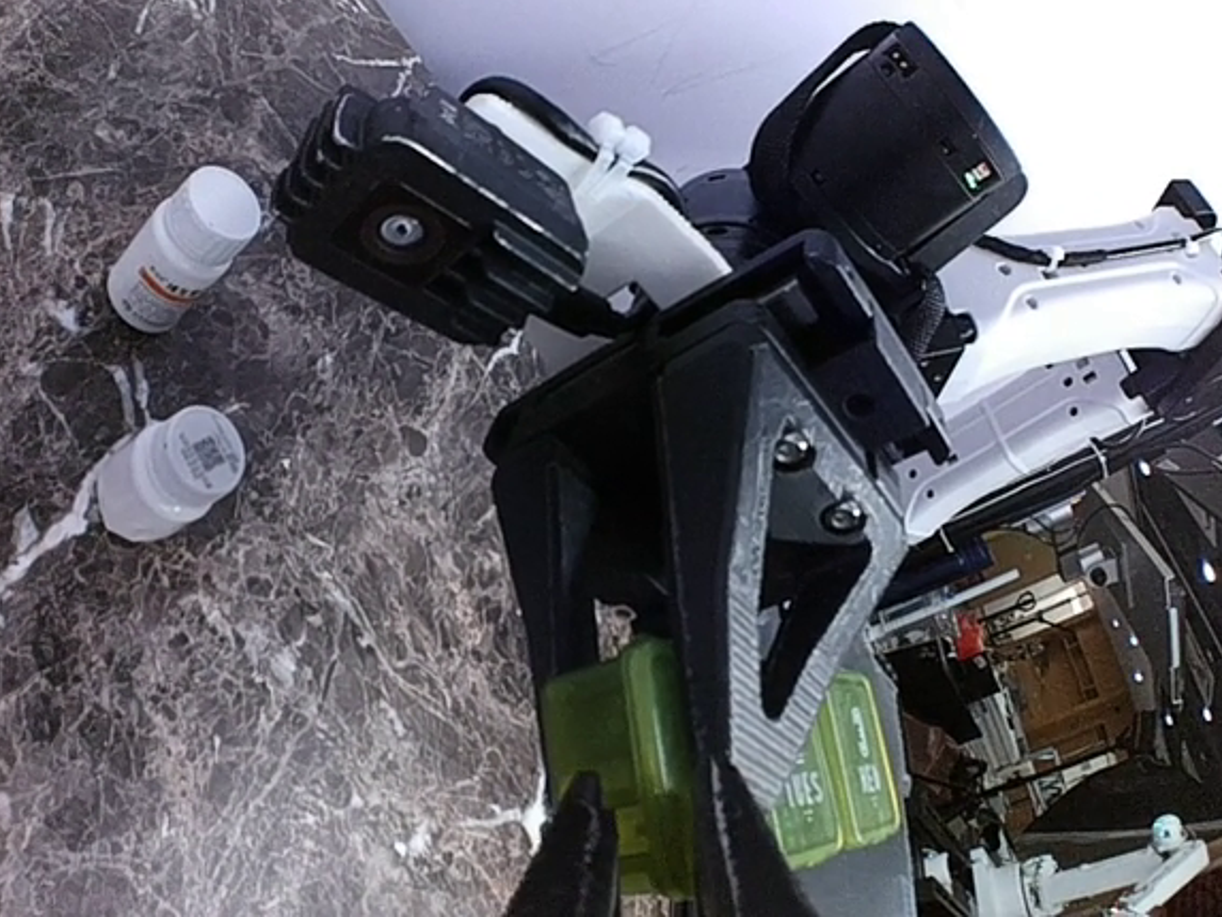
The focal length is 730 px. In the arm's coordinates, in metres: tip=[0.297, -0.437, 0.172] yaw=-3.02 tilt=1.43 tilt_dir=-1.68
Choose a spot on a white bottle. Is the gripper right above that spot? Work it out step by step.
White bottle: pixel (193, 235)
Going straight down, the gripper lands at: (657, 796)
Offset right in the image ≈ -0.093 m
Offset up in the image ≈ 0.143 m
Image right, in the arm's axes = (cos(yaw), sin(yaw)) = (cos(-3.02), sin(-3.02)) = (-0.993, -0.121)
Image up, in the arm's axes = (-sin(yaw), cos(yaw)) = (0.121, -0.993)
Move = offset right × image right + offset up × image up = -0.093 × (-0.993, -0.121) + 0.143 × (0.121, -0.993) = (0.110, -0.131) m
Goal = tip + move = (0.297, -0.437) + (0.110, -0.131) = (0.407, -0.568) m
Distance to move = √(0.110² + (-0.131)²) = 0.171 m
Lined up (within 0.02 m)? 0.171 ≥ 0.02, so no
